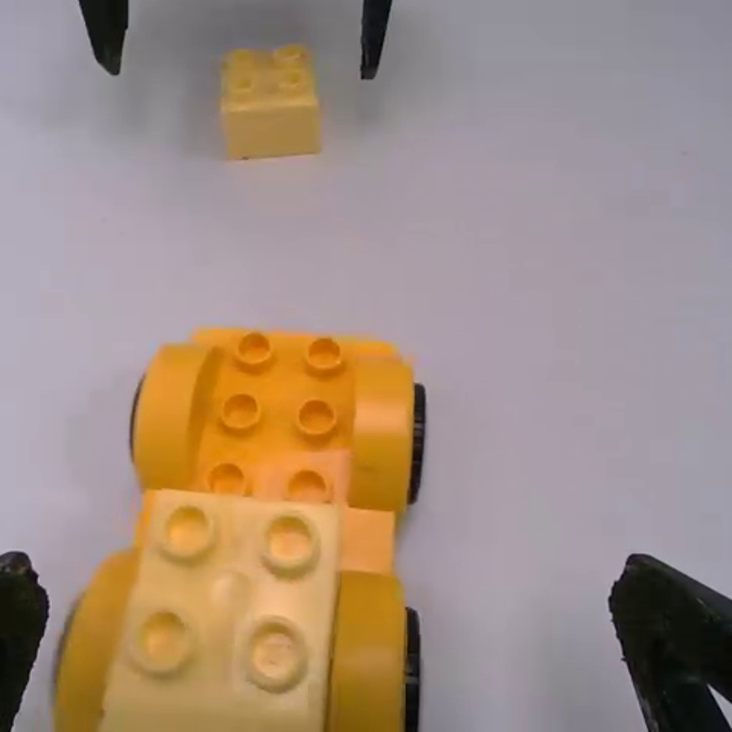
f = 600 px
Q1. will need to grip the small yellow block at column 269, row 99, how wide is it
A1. Width-wise, the small yellow block at column 269, row 99 comes in at 3.1 centimeters.

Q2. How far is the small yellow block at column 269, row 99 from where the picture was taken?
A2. The estimated depth of the small yellow block at column 269, row 99 from the camera is 19.0 centimeters.

